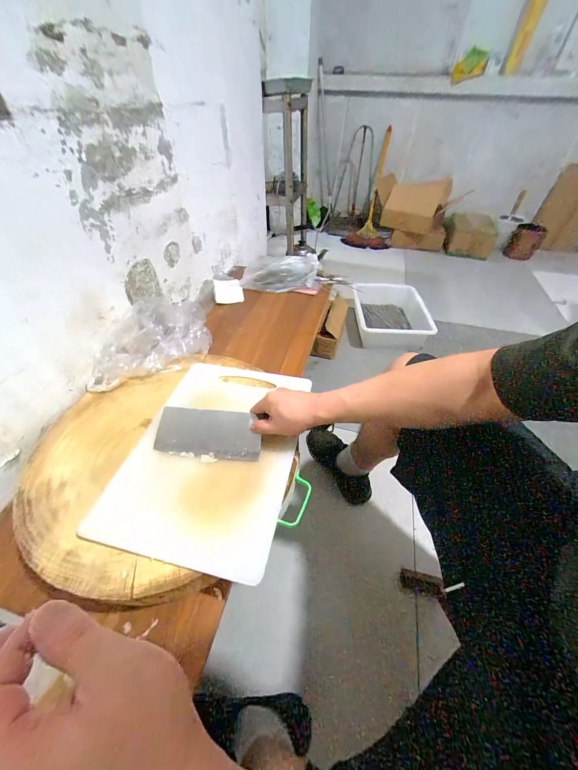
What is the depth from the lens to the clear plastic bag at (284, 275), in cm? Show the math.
Opposite edges: (242, 277), (317, 271)
Real span across the line of sight ≈ 27.6 cm
Span in pixels = √((317 − 242)² + (277 − 271)²) = 75 px
Focal length ≈ 280 px
Distance = focal length × real span ÷ span in pixels = 280 × 27.6 ÷ 75 = 103.0 cm
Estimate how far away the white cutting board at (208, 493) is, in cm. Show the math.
Opposite edges: (225, 366), (171, 565)
Real span across the line of sight ≈ 36.3 cm
Span in pixels = √((225 − 171)² + (565 − 366)²) = 206 px
Distance = focal length × real span ÷ span in pixels = 280 × 36.3 ÷ 206 = 49.3 cm
